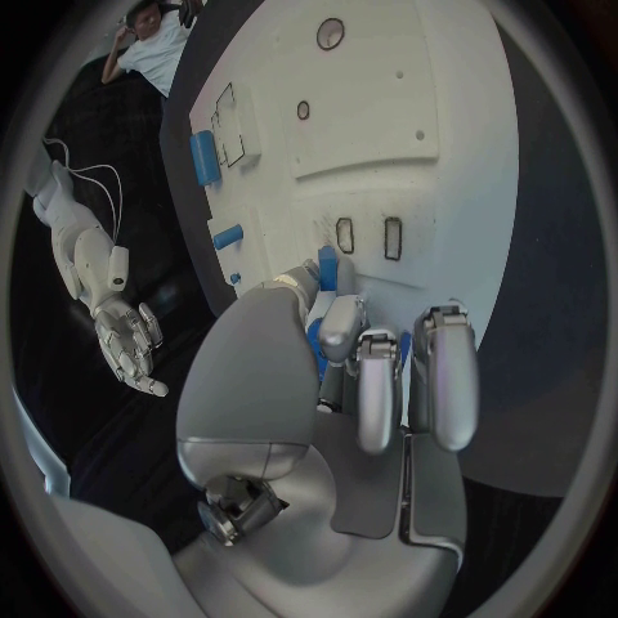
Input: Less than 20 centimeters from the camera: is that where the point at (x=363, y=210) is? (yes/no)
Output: Yes
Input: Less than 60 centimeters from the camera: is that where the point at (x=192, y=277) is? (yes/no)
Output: No
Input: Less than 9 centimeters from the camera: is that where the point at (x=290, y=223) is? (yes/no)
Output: No
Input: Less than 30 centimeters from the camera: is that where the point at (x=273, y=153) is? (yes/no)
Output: Yes
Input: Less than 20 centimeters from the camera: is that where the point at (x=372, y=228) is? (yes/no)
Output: Yes
